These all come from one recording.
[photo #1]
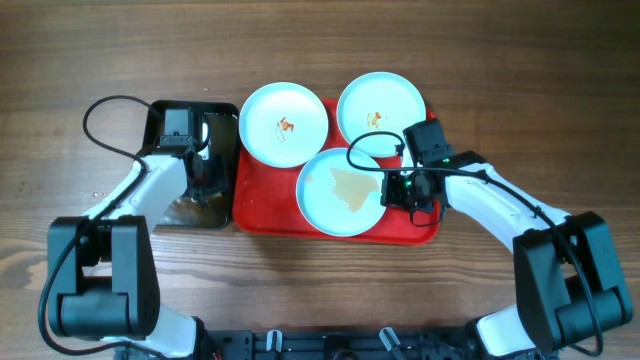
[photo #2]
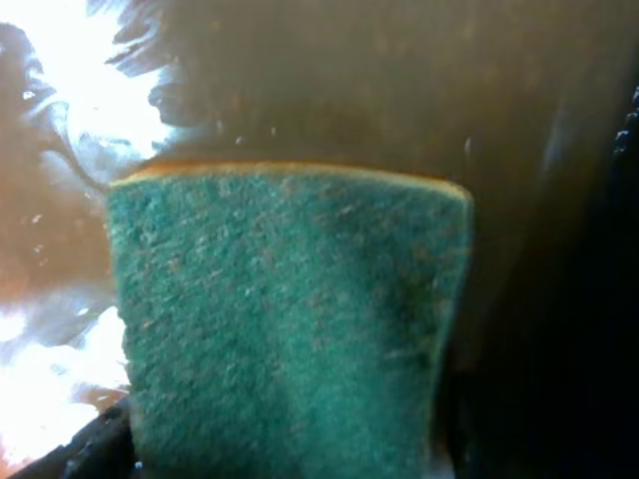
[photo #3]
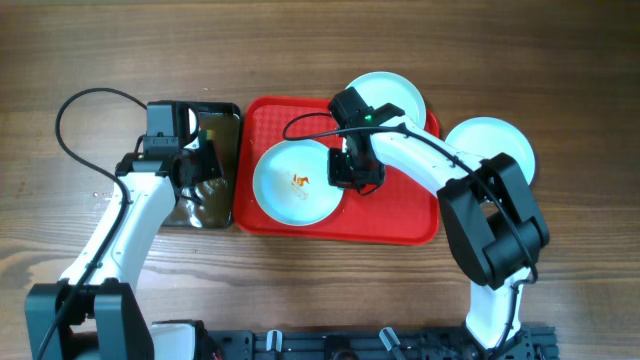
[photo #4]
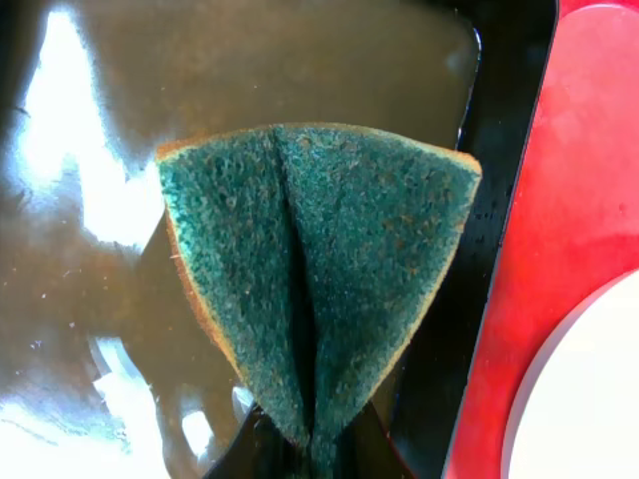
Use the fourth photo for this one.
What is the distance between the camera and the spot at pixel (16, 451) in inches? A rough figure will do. 6 in
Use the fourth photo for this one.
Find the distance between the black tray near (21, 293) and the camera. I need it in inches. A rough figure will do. 6 in
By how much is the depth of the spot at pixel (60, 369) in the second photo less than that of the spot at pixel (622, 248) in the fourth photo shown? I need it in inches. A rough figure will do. 3 in
